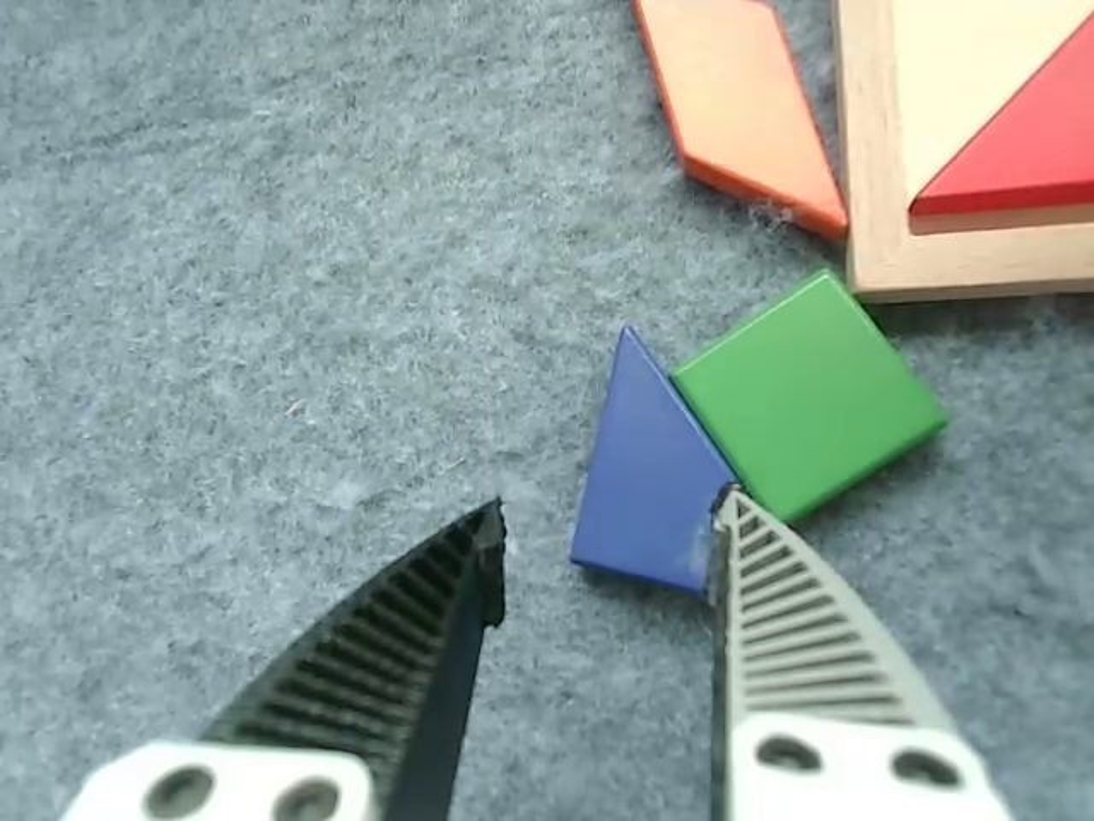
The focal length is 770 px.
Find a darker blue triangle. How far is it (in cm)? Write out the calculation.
Location: (648, 471)
Endpoints: (594, 444), (735, 478)
Span in the image = √((735 − 594)² + (478 − 444)²) = 145 px
True span ≈ 2.6 cm
Depth = focal length × true span ÷ span in the image = 770 × 2.6 ÷ 145 = 13.8 cm
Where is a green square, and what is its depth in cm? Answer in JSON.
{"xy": [804, 399], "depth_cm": 13.7}
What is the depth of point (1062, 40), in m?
0.144
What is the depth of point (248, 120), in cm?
19.0
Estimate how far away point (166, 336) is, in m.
0.186
